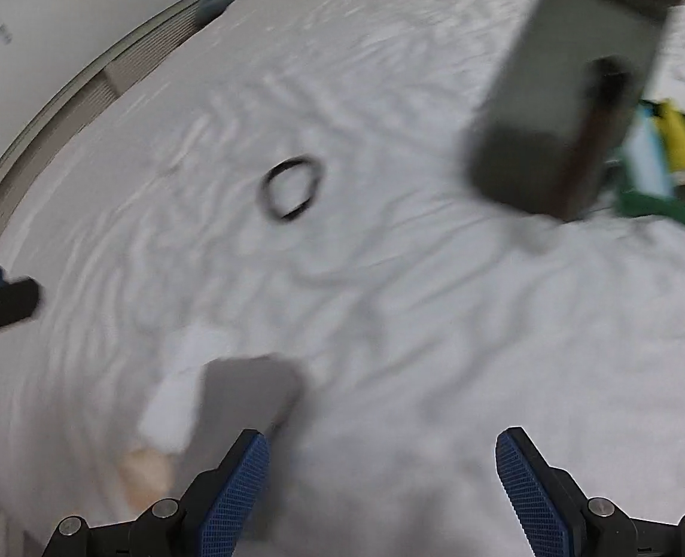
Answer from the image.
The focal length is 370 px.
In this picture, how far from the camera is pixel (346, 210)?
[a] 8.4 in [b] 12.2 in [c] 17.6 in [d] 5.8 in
[b]

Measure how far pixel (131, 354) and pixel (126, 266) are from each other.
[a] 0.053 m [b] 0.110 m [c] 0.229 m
[b]

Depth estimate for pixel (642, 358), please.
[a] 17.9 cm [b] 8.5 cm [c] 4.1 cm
[a]

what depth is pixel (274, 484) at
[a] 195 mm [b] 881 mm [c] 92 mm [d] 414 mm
[a]

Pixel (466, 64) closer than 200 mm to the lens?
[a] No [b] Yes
[a]

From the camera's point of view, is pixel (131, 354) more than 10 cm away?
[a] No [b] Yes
[b]

